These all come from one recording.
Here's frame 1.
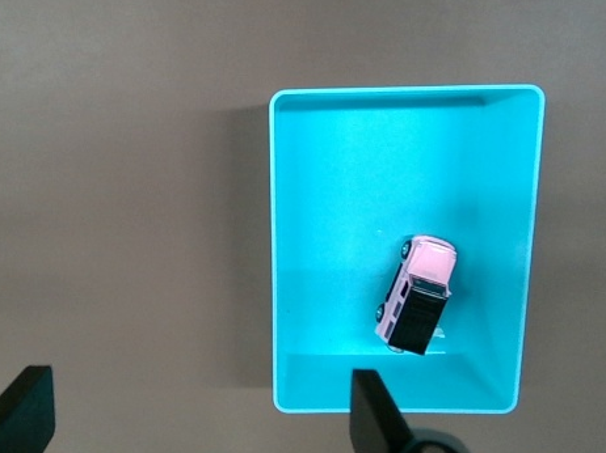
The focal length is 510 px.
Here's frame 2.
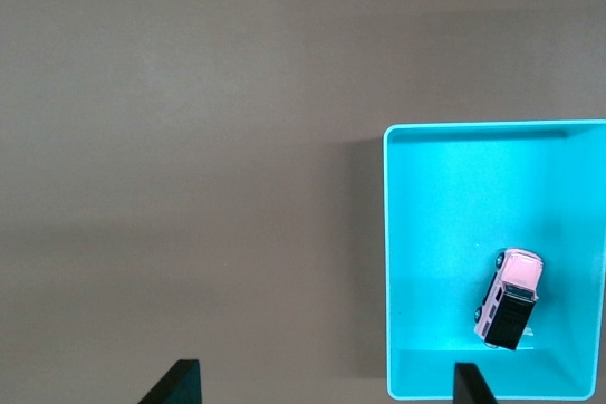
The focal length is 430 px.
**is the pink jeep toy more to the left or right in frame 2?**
Right

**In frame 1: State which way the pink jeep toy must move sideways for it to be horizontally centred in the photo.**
Left

